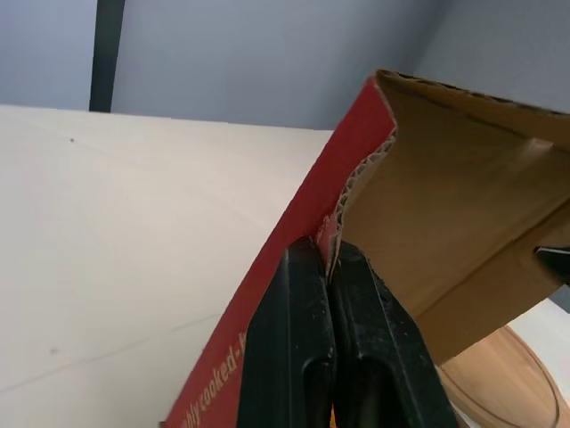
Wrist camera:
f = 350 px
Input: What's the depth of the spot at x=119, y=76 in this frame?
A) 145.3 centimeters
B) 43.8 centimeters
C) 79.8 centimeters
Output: C
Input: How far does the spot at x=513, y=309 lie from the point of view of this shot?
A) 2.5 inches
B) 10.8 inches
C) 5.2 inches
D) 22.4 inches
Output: B
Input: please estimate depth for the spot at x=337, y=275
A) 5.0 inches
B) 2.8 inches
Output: B
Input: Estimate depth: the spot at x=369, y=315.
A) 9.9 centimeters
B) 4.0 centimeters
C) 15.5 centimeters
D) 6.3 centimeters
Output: D
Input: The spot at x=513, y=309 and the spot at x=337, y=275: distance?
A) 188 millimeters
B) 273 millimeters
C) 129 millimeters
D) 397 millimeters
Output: B
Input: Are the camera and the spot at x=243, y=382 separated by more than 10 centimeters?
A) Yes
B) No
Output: B
